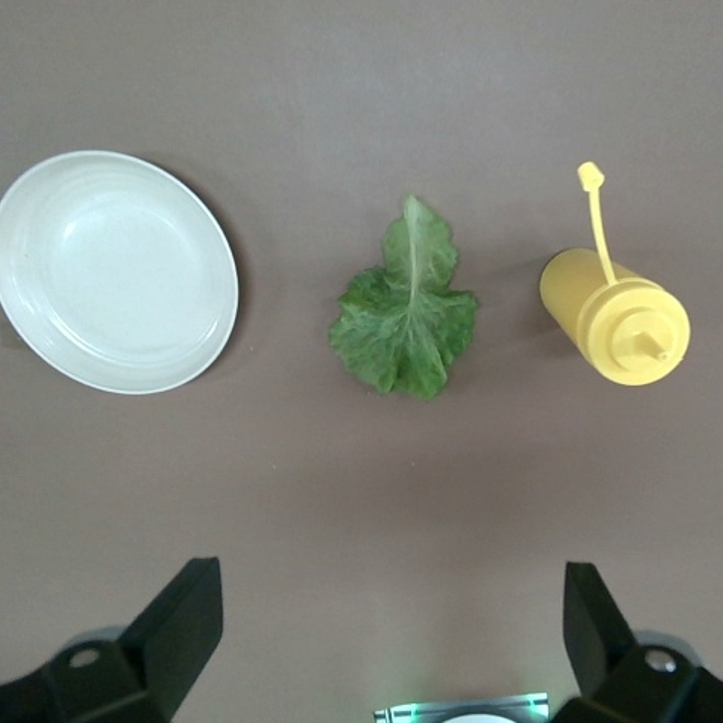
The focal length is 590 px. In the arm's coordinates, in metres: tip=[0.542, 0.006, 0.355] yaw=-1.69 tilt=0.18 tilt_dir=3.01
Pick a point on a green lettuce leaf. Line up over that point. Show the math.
Green lettuce leaf: at (401, 330)
Where the gripper would land: (420, 316)
Error right in the image ~ -0.016 m
Error up in the image ~ -0.012 m
Image right, in the arm's axes = (cos(yaw), sin(yaw)) = (cos(-1.69), sin(-1.69)) = (-0.119, -0.993)
Image up, in the arm's axes = (-sin(yaw), cos(yaw)) = (0.993, -0.119)
Move = error right * image right + error up * image up = -0.016 * (-0.119, -0.993) + (-0.012) * (0.993, -0.119) = (-0.010, 0.017) m
New position = tip + move = (0.542, 0.006) + (-0.010, 0.017) = (0.532, 0.023) m
Distance to move = sqrt((-0.010)**2 + 0.017**2) = 0.01972 m
Lined up before moving (within 0.02 m)? 0.01972 < 0.02, so yes
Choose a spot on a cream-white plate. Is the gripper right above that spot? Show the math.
Cream-white plate: at (113, 270)
Where the gripper would land: (420, 316)
Error right in the image ~ -0.258 m
Error up in the image ~ 0.042 m
Image right, in the arm's axes = (cos(yaw), sin(yaw)) = (cos(-1.69), sin(-1.69)) = (-0.119, -0.993)
Image up, in the arm's axes = (-sin(yaw), cos(yaw)) = (0.993, -0.119)
Move = error right * image right + error up * image up = -0.258 * (-0.119, -0.993) + 0.042 * (0.993, -0.119) = (0.072, 0.251) m
New position = tip + move = (0.542, 0.006) + (0.072, 0.251) = (0.614, 0.257) m
Distance to move = sqrt(0.072**2 + 0.251**2) = 0.261 m
Lined up (within 0.02 m)? 0.261 >= 0.02, so no
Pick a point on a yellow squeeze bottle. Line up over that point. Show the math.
Yellow squeeze bottle: at (630, 327)
Where the gripper would land: (420, 316)
Error right in the image ~ 0.125 m
Error up in the image ~ 0.025 m
Image right, in the arm's axes = (cos(yaw), sin(yaw)) = (cos(-1.69), sin(-1.69)) = (-0.119, -0.993)
Image up, in the arm's axes = (-sin(yaw), cos(yaw)) = (0.993, -0.119)
Move = error right * image right + error up * image up = 0.125 * (-0.119, -0.993) + 0.025 * (0.993, -0.119) = (0.010, -0.127) m
New position = tip + move = (0.542, 0.006) + (0.010, -0.127) = (0.552, -0.121) m
Distance to move = sqrt(0.010**2 + (-0.127)**2) = 0.127 m
Lined up before moving (within 0.02 m)? 0.127 >= 0.02, so no
